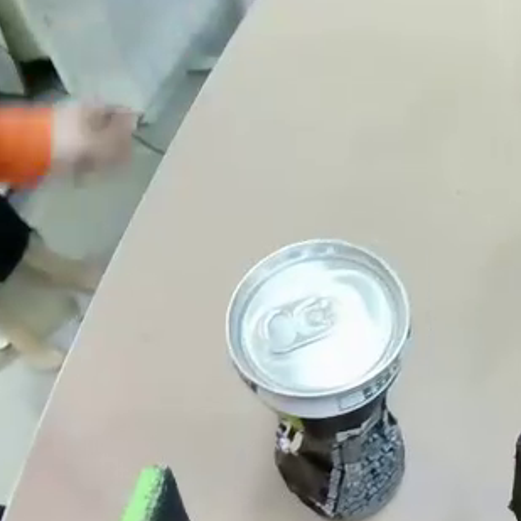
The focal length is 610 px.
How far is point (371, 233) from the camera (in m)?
0.350
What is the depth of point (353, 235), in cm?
35.1
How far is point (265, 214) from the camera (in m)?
0.369
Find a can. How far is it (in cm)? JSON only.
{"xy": [317, 314], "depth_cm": 17.5}
